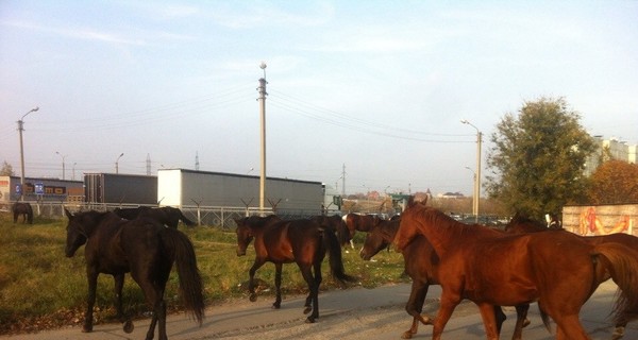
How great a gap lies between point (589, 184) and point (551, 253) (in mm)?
30545

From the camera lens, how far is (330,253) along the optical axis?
10422 mm

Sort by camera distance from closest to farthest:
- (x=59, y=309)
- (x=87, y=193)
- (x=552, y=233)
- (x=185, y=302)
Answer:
(x=552, y=233)
(x=185, y=302)
(x=59, y=309)
(x=87, y=193)

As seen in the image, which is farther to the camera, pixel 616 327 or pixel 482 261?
pixel 616 327

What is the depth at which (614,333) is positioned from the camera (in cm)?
840

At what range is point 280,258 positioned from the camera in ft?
36.2

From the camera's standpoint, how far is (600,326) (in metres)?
9.55

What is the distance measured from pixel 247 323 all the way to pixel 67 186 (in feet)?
220

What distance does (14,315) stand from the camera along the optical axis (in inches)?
352

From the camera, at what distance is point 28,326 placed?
28.6 ft

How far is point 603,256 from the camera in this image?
546 centimetres

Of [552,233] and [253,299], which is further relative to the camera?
[253,299]

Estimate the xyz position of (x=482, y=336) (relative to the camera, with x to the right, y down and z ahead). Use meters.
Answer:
(2.56, 2.61, 8.78)

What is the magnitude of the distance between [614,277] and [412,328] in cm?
365

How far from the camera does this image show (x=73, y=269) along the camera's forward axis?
13.3 m

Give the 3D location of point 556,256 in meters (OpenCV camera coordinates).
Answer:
(2.37, 0.86, 5.57)

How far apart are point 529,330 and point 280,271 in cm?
471

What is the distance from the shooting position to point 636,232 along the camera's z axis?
2142 centimetres

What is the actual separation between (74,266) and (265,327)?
703 centimetres

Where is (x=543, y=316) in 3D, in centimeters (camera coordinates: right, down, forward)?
(280, 182, 697)

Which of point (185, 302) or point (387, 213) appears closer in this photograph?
point (185, 302)

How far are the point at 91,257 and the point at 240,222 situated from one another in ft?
14.8

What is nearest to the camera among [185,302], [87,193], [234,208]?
[185,302]
